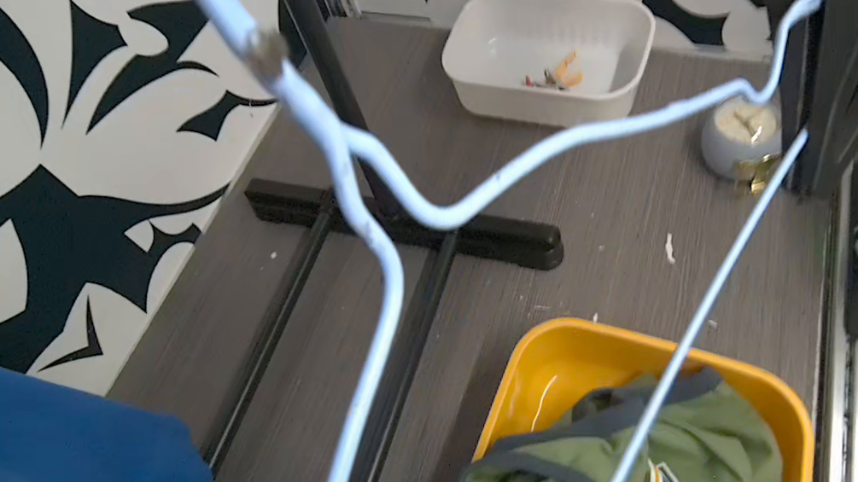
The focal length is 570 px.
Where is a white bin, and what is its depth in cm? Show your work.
Location: (540, 103)
Endpoints: (444, 44), (644, 69)
Size in pixels = √((644 - 444)² + (69 - 44)²) = 202 px
Real size ≈ 24.9 cm
Depth = focal length · real size / size in pixels = 570 · 24.9 / 202 = 70.3 cm
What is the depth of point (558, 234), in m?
0.60
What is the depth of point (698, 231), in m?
0.62
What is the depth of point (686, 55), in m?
0.74
